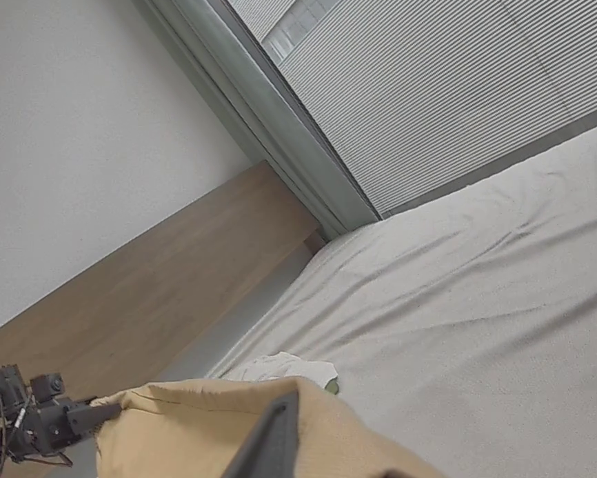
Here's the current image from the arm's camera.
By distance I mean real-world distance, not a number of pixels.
I'd like to know the distance between pixel [414, 118] and pixel [500, 454].
1148 millimeters
What's farther from the viewpoint: pixel [317, 174] or pixel [192, 359]?
pixel [317, 174]
What's the as-the-crow-flies distance from pixel [431, 376] to pixel [129, 361]?
887 millimeters
distance camera pixel [97, 143]
1207 millimeters
